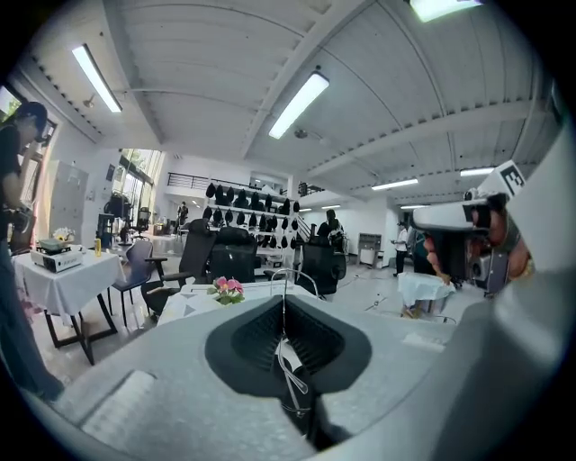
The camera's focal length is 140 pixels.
which is nearer, the surface at x=346, y=227 or the surface at x=404, y=181
Use a full sentence.
=> Depth-wise, of the surface at x=346, y=227 and the surface at x=404, y=181, the nearer is the surface at x=404, y=181.
which is nearer, the surface at x=216, y=219 or the surface at x=284, y=254
Use a full sentence.
=> Depth-wise, of the surface at x=216, y=219 and the surface at x=284, y=254, the nearer is the surface at x=216, y=219.
which is nearer, the surface at x=372, y=130 or the surface at x=278, y=289
Use a full sentence.
=> Depth-wise, of the surface at x=372, y=130 and the surface at x=278, y=289, the nearer is the surface at x=278, y=289.
